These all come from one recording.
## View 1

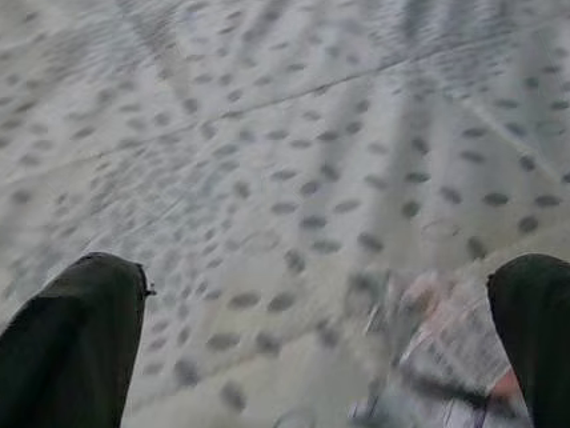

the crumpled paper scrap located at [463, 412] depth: 13 centimetres
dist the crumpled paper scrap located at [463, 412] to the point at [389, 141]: 11 centimetres
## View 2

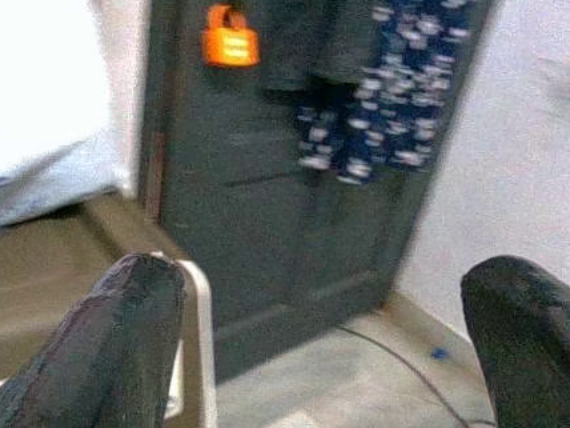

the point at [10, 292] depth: 29 centimetres
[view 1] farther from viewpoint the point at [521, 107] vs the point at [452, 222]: the point at [521, 107]
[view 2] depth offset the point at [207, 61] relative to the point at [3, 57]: 47 centimetres
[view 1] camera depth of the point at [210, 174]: 20 centimetres
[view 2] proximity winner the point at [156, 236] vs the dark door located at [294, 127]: the point at [156, 236]
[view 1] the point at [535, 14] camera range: 27 centimetres
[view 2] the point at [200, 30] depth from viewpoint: 75 centimetres
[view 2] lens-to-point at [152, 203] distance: 84 centimetres
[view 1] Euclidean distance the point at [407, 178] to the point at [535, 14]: 14 centimetres
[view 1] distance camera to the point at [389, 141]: 20 centimetres
